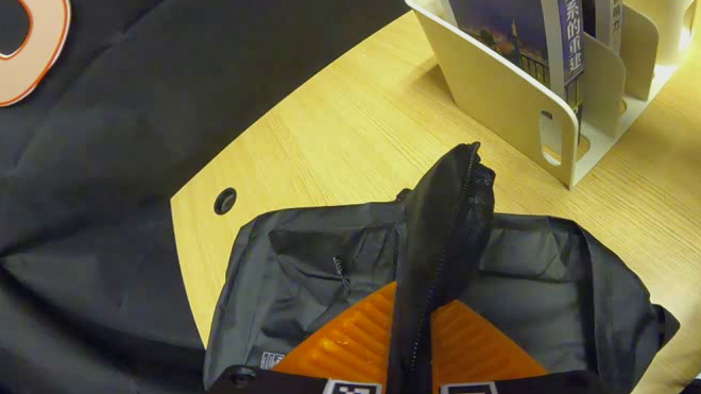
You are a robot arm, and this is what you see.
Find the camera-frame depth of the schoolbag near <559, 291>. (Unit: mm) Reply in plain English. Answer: The depth is 257 millimetres.
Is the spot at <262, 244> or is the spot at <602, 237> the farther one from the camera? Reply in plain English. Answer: the spot at <262, 244>
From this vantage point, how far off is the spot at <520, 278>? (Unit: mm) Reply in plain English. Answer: About 278 millimetres from the camera.
